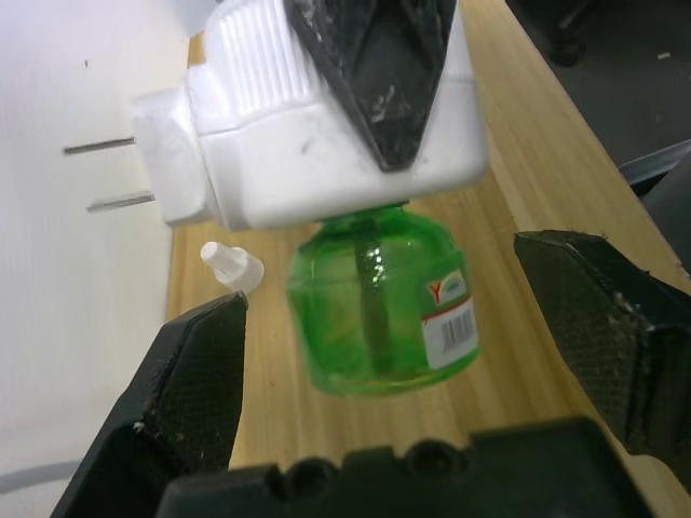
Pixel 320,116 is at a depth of 2.6 inches.
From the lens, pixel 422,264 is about 3.2 inches away.
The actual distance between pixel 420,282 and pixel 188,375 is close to 1.8 inches.
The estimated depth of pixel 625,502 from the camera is 1.8 inches.
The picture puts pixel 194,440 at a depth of 2.8 inches.
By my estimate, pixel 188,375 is 2.9 inches from the camera.
